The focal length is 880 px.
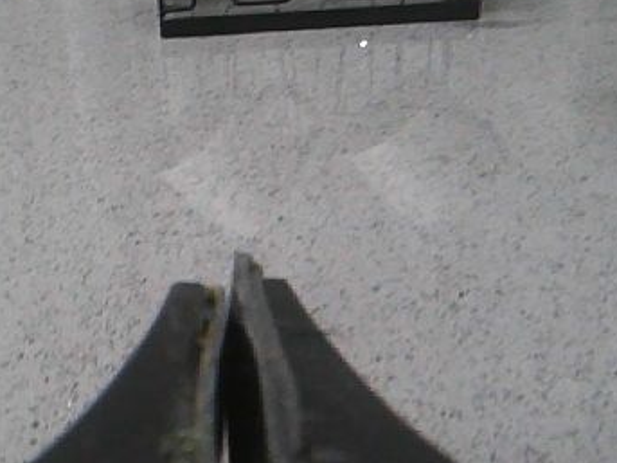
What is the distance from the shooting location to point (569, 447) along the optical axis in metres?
0.29

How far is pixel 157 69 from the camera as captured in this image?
548mm

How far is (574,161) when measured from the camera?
0.45 metres

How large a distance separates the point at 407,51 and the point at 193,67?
139 mm

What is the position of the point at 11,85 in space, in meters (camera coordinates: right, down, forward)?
(-0.183, -0.089, 0.527)

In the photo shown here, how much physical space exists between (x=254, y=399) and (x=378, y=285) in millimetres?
265

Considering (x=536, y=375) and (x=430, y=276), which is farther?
(x=430, y=276)

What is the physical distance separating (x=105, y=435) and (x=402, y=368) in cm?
24.9

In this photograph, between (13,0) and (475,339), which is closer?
(475,339)

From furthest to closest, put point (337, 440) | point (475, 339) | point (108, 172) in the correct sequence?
point (108, 172)
point (475, 339)
point (337, 440)

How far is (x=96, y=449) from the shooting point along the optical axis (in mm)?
76

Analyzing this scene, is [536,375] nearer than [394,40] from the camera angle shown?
Yes

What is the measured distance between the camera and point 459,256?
378mm

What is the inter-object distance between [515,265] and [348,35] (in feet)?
0.89

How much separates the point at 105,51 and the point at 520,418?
382 mm

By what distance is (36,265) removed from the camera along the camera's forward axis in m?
0.37

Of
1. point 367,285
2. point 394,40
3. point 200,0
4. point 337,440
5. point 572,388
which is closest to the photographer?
point 337,440

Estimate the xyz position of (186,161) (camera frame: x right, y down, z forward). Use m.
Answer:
(-0.062, -0.035, 0.446)

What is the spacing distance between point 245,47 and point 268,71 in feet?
0.14

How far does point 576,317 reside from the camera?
34.5 cm

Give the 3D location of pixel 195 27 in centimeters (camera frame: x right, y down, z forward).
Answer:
(-7.8, -14.0, 59.3)

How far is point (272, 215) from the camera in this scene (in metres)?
0.40

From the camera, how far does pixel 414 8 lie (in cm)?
60.7
